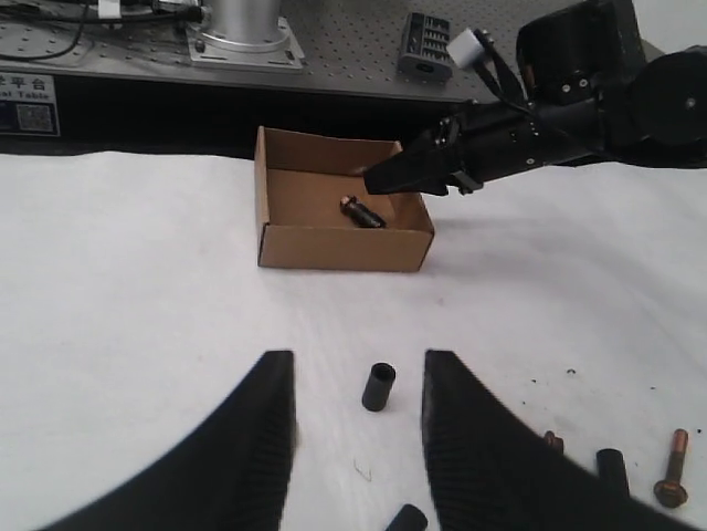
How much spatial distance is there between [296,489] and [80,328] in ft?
0.626

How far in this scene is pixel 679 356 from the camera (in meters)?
0.498

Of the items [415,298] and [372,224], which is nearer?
[415,298]

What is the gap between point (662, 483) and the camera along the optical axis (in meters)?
0.385

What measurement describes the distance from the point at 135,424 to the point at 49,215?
21.9cm

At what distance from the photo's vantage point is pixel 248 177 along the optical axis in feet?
1.840

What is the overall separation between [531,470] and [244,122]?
0.599 metres

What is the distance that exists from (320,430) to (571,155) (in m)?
0.272

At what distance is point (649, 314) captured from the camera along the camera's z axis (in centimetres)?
53.4

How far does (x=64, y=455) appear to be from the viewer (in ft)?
1.060

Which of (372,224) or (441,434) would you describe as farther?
(372,224)

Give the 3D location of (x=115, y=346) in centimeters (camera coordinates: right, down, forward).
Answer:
(-16.7, 7.3, 38.5)

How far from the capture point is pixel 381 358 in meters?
0.424

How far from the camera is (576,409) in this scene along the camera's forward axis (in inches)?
16.83

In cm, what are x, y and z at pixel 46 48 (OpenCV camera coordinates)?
(-31.4, -19.8, 56.2)

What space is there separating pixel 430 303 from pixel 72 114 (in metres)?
0.417

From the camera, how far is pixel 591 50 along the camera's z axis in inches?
15.30

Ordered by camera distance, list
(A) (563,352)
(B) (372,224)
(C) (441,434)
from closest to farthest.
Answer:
(C) (441,434) < (A) (563,352) < (B) (372,224)

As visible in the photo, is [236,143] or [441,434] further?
[236,143]

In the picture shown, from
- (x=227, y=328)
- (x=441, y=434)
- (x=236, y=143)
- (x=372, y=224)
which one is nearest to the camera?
(x=441, y=434)

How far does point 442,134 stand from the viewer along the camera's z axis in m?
0.441

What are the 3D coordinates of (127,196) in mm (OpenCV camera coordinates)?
(-208, -42, 503)

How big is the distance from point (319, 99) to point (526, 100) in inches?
10.82
